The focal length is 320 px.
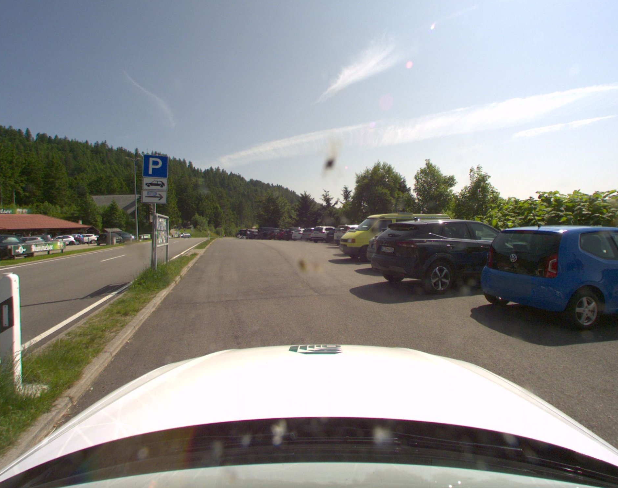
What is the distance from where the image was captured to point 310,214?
53.0 m

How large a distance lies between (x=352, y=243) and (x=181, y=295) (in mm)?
7405

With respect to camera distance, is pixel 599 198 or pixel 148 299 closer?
pixel 148 299

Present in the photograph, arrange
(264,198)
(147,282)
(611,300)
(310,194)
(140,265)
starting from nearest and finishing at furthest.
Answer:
(611,300) → (147,282) → (140,265) → (310,194) → (264,198)

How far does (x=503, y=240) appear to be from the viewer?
18.3 feet

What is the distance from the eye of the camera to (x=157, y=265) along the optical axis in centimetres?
1277

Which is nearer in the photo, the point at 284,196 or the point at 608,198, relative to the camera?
the point at 608,198

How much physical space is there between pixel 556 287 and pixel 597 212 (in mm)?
5406

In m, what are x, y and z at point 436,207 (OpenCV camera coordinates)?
(12.56, -3.59, 31.23)

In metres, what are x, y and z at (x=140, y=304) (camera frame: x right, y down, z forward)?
(-3.17, 1.11, 6.03)

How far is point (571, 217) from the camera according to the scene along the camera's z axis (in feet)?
26.1

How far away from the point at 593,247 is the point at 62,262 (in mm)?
19944

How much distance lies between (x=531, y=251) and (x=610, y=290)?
1128mm

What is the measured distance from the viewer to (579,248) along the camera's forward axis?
4.60 m

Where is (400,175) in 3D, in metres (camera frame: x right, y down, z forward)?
(10.71, -7.94, 36.73)

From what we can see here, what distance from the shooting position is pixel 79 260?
16.7 m

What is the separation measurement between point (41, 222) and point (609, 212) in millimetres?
81147

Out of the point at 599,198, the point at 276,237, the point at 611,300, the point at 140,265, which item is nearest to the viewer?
the point at 611,300

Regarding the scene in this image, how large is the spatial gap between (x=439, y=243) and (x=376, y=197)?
29391 mm

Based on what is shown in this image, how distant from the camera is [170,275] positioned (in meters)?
8.55

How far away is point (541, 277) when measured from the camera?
4674mm

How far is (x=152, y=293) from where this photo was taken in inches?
280

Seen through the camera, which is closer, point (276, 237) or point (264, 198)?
point (276, 237)
